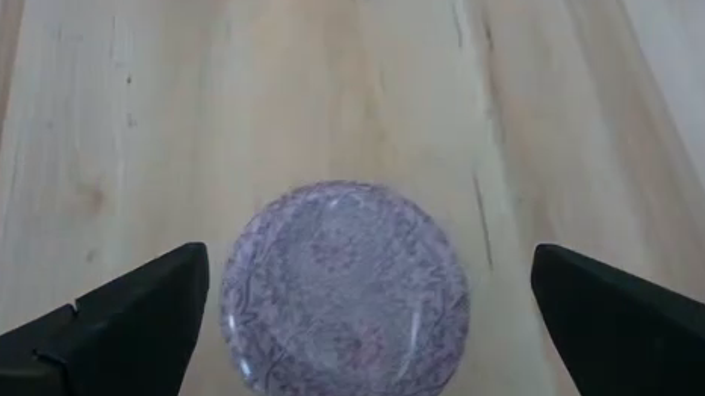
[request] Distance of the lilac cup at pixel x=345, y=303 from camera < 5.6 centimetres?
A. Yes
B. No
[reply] B
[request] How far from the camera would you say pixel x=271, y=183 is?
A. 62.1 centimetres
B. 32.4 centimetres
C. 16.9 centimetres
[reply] C
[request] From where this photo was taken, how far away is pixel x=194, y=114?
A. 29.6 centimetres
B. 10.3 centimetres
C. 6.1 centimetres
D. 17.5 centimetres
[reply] D
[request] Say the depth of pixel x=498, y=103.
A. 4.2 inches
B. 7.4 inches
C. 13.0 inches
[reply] B
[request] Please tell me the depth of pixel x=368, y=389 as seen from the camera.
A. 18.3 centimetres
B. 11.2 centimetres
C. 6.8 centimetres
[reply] B
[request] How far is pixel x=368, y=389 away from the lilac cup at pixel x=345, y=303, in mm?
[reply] 20 millimetres.
